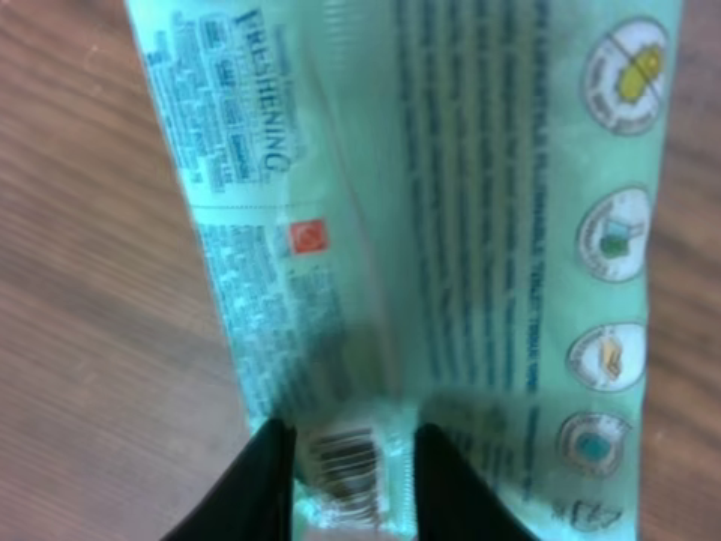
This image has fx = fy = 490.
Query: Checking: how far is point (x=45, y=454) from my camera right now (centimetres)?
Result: approx. 13.5 cm
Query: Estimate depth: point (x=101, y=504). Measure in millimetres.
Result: approx. 137 mm
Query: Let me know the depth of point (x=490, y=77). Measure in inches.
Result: approx. 3.4 in
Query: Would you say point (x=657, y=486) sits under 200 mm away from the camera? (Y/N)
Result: Y
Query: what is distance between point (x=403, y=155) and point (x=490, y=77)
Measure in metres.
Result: approx. 0.021 m
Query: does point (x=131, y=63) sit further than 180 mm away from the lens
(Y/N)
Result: N
